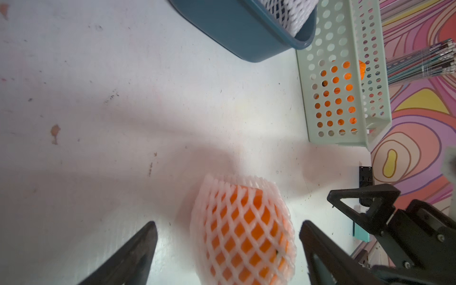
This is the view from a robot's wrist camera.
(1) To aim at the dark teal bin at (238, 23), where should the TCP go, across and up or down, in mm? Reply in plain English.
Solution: Shift it 8 millimetres right and 109 millimetres up.
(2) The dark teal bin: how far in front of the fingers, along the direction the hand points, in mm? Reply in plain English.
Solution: Around 95 millimetres forward.
